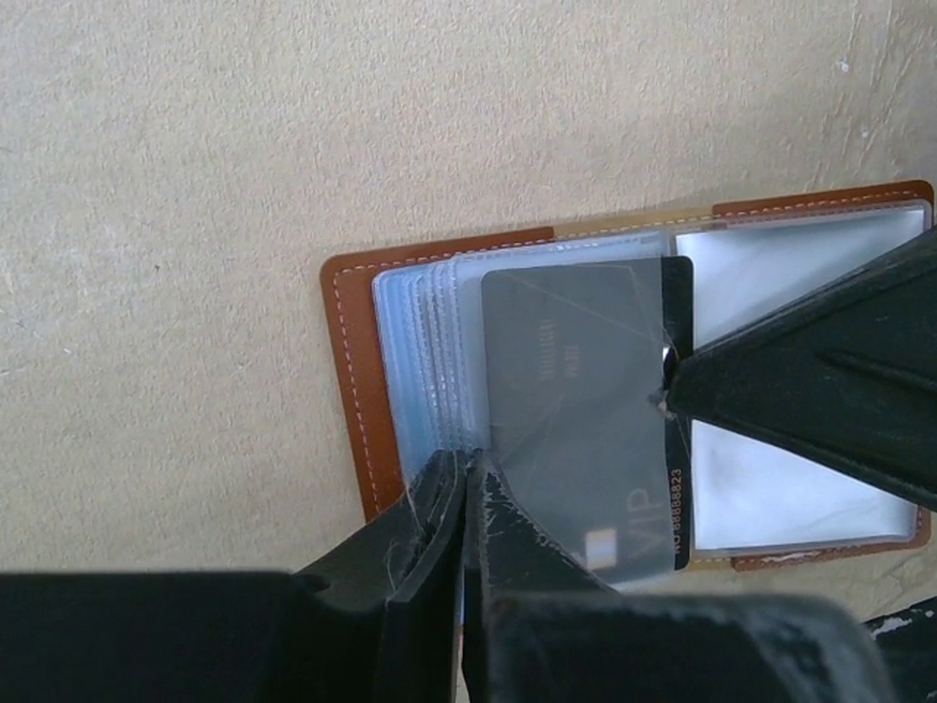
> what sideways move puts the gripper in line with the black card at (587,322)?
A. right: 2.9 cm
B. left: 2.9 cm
A
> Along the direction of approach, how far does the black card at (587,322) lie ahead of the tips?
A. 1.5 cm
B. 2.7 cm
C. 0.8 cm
B
